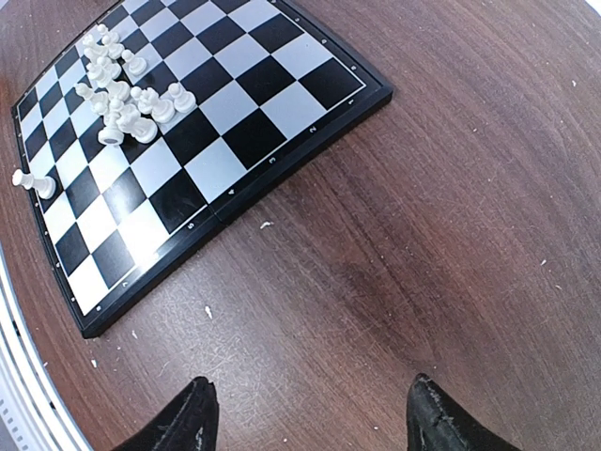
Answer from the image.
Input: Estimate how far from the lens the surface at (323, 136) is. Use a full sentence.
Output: The distance from the camera to the surface at (323, 136) is 19.3 centimeters.
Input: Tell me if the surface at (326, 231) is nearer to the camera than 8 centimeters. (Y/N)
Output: N
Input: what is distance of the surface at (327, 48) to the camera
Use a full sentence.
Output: The distance from the camera to the surface at (327, 48) is 20.2 centimeters.
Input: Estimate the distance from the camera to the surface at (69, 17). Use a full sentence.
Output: The depth of the surface at (69, 17) is 27.1 centimeters.
